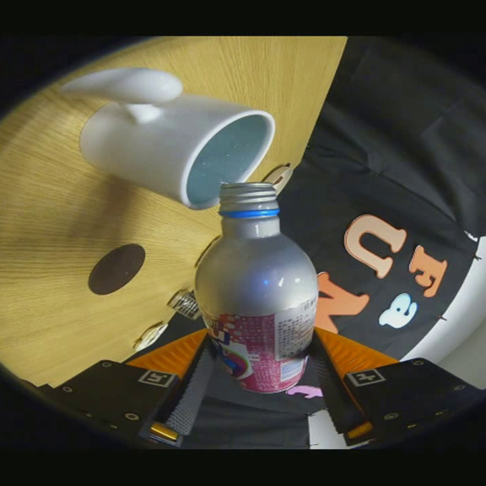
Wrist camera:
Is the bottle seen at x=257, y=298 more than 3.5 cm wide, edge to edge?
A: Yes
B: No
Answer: A
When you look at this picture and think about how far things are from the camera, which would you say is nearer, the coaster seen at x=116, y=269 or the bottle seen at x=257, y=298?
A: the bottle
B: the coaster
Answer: A
